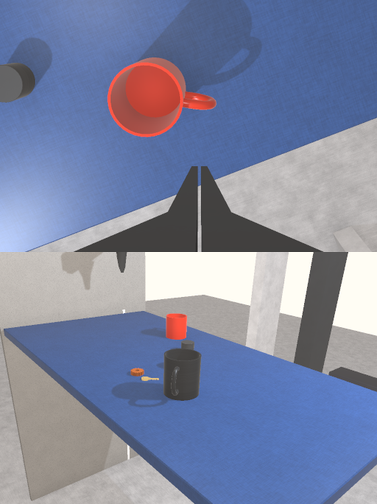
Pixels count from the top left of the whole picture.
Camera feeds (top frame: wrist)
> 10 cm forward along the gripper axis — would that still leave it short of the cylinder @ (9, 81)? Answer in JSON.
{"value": true}
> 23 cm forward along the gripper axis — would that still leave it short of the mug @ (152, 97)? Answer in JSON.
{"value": true}
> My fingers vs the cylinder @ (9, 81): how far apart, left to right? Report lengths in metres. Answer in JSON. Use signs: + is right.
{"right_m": -0.220}
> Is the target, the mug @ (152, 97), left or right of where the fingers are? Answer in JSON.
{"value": "left"}
